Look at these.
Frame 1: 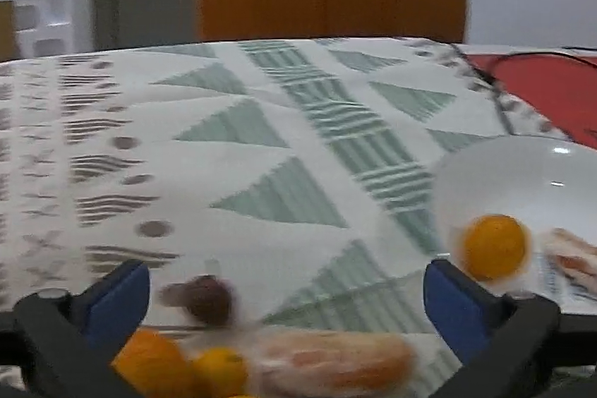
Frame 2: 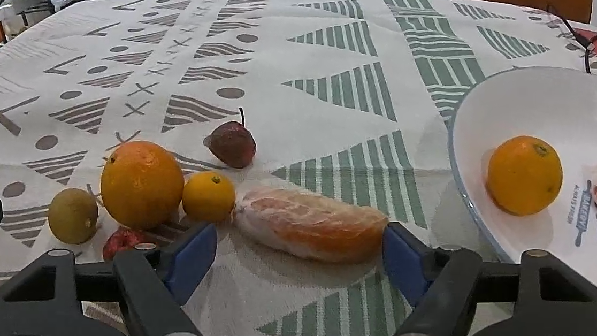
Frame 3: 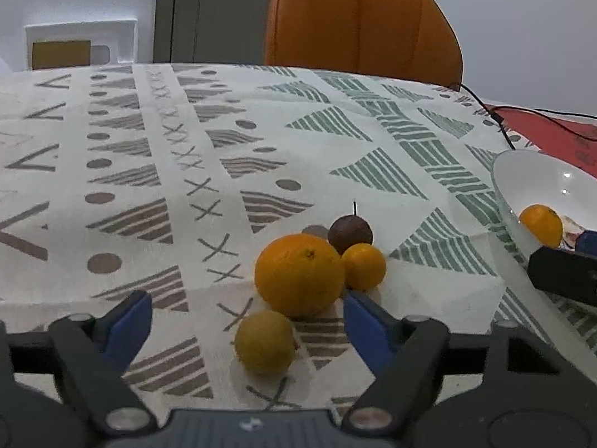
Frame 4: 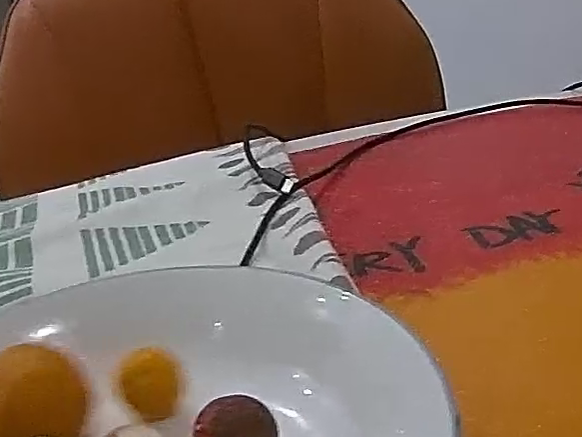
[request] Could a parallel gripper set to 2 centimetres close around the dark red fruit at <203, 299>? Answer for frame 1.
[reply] no
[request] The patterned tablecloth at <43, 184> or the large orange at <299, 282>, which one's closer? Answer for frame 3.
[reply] the large orange
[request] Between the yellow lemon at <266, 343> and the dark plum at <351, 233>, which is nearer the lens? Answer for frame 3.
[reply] the yellow lemon
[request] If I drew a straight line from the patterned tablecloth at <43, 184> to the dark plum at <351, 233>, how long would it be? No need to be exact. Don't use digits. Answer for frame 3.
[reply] twenty centimetres
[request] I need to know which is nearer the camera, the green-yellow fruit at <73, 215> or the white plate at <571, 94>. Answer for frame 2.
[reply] the green-yellow fruit
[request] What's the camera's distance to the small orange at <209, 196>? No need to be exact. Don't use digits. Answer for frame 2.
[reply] seventeen centimetres
